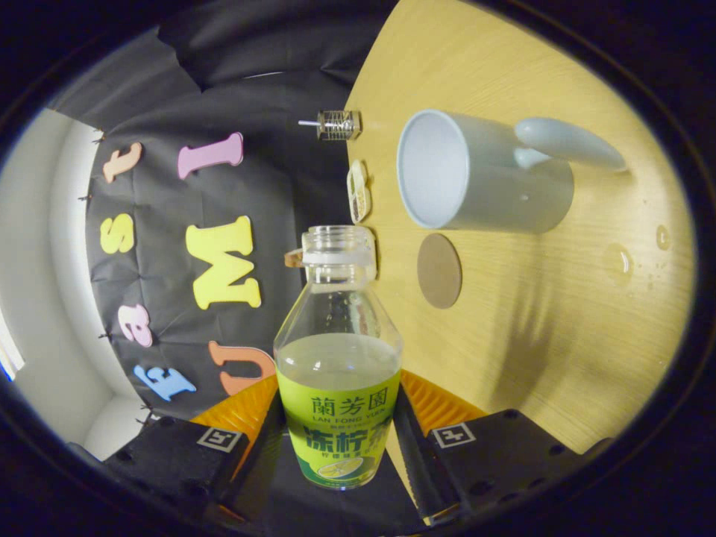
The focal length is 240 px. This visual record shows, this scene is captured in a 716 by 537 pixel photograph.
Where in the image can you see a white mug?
(479,175)

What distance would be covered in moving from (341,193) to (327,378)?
0.768 metres

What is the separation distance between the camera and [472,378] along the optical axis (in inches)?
8.23

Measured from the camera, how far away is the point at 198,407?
32.80 inches

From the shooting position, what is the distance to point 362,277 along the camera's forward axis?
11.3 cm

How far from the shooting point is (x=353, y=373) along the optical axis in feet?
0.298

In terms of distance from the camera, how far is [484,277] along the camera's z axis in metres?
0.204

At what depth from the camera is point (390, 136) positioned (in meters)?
0.366

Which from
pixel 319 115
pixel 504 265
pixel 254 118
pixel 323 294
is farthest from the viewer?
pixel 254 118

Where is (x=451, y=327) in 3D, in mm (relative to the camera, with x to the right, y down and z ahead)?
(111, 77, 259)

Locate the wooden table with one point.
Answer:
[564, 313]

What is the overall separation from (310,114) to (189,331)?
1.127 meters

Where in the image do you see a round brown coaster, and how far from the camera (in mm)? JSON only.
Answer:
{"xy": [438, 271], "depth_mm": 280}

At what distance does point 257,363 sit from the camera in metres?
0.856

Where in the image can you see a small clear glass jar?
[338,125]

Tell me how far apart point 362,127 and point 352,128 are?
1.52 inches

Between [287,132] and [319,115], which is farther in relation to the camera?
[287,132]

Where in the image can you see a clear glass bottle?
[338,358]

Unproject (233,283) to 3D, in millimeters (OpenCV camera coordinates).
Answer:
(-462, 61, 806)

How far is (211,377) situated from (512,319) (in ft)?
3.866

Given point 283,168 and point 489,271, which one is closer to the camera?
point 489,271

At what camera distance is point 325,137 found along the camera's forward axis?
0.530 metres
